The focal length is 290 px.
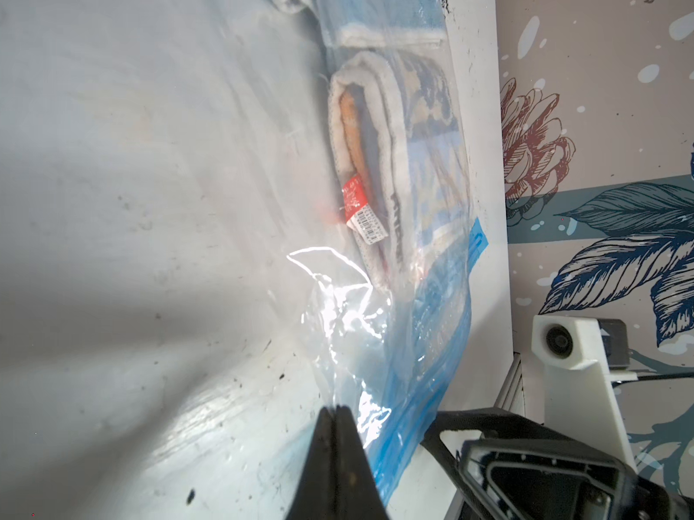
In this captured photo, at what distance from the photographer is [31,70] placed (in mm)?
66

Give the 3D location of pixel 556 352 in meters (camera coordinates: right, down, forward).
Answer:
(0.143, 0.059, 0.209)

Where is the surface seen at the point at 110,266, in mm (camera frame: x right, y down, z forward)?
(-66, 2, 79)

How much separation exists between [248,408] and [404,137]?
0.153 metres

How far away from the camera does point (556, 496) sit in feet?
0.535

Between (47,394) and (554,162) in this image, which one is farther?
(554,162)

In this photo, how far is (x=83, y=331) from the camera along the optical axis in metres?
0.074

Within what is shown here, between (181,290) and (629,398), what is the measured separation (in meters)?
0.727

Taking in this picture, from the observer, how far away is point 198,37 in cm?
9.9

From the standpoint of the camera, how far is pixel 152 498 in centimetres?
8.8

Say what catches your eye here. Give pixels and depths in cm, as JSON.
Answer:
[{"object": "red tag", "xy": [358, 202], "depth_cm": 16.3}]

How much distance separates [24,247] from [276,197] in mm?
78

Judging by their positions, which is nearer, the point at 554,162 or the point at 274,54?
the point at 274,54

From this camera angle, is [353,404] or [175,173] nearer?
[175,173]

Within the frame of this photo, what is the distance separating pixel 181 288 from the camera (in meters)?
0.094

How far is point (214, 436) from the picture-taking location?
0.104 meters

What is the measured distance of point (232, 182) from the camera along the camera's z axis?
10.9 cm
